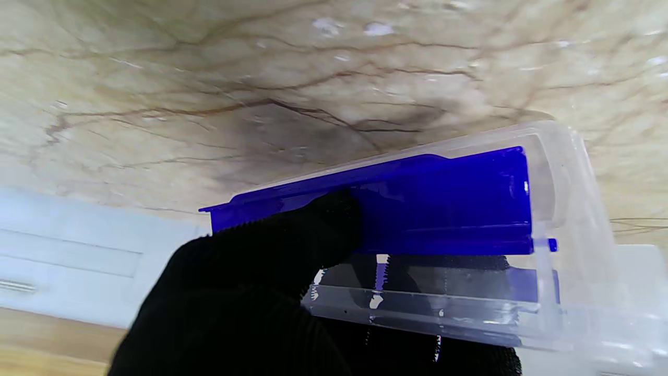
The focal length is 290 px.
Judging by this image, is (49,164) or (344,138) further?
(49,164)

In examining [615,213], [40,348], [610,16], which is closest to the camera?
[610,16]

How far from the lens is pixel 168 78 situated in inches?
4.33

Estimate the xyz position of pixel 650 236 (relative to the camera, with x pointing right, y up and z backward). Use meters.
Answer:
(0.191, -0.023, -0.164)

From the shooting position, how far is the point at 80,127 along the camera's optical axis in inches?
6.20

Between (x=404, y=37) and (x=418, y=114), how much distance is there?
3.2 cm

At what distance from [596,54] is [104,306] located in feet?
1.32

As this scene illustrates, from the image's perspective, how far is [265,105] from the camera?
11.5 cm

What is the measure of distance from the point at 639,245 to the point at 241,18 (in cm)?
25.2

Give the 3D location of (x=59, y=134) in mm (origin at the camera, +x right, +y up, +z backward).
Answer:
(-162, 38, -171)

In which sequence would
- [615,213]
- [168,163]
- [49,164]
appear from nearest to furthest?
1. [615,213]
2. [168,163]
3. [49,164]

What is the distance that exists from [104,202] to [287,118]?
281 millimetres

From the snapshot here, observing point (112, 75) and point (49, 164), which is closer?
point (112, 75)

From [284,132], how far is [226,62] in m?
0.04

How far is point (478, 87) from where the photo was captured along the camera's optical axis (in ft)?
0.30

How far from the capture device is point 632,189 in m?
0.12

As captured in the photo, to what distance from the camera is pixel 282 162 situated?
156 mm

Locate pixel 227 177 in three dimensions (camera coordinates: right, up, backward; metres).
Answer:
(-0.065, 0.013, -0.187)

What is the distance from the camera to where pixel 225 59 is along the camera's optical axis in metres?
0.10

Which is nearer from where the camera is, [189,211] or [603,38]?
[603,38]

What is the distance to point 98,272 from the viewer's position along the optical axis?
11.92 inches

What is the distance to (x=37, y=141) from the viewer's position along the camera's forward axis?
0.19m

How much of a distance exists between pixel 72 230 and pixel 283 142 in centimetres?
31.8
